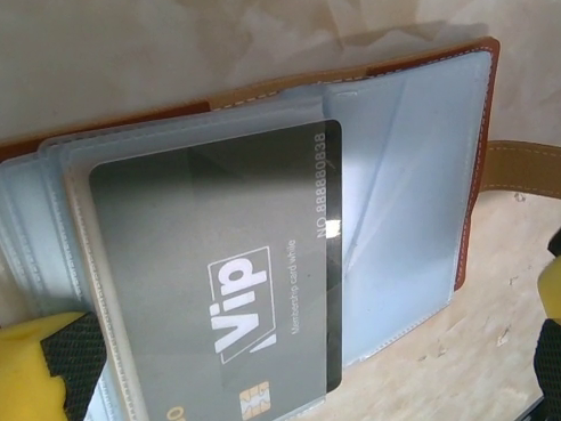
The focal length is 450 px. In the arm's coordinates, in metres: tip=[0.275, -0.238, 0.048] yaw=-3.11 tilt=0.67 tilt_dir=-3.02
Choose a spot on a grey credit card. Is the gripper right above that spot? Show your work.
Grey credit card: pixel (221, 232)
Spot straight below the gripper: (259, 284)
Error right in the picture ≈ -0.008 m
Error up in the picture ≈ 0.017 m
Picture right, in the arm's axes = (cos(yaw), sin(yaw)) = (cos(-3.11), sin(-3.11)) = (-1.000, -0.032)
Picture up, in the arm's axes = (-sin(yaw), cos(yaw)) = (0.032, -1.000)
Move = error right * picture right + error up * picture up = -0.008 * (-1.000, -0.032) + 0.017 * (0.032, -1.000) = (0.009, -0.017) m
New position = tip + move = (0.275, -0.238) + (0.009, -0.017) = (0.284, -0.255) m
Length of the move = sqrt(0.009^2 + (-0.017)^2) = 0.019 m
Lined up (within 0.02 m)? 0.019 < 0.02, so yes
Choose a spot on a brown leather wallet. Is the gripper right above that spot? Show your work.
Brown leather wallet: pixel (547, 170)
Spot straight below the gripper: (259, 284)
Error right in the picture ≈ 0.116 m
Error up in the picture ≈ 0.005 m
Picture right, in the arm's axes = (cos(yaw), sin(yaw)) = (cos(-3.11), sin(-3.11)) = (-1.000, -0.032)
Picture up, in the arm's axes = (-sin(yaw), cos(yaw)) = (0.032, -1.000)
Move = error right * picture right + error up * picture up = 0.116 * (-1.000, -0.032) + 0.005 * (0.032, -1.000) = (-0.116, -0.009) m
New position = tip + move = (0.275, -0.238) + (-0.116, -0.009) = (0.159, -0.247) m
Length of the move = sqrt((-0.116)^2 + (-0.009)^2) = 0.116 m
Lined up (within 0.02 m)? 0.116 >= 0.02, so no
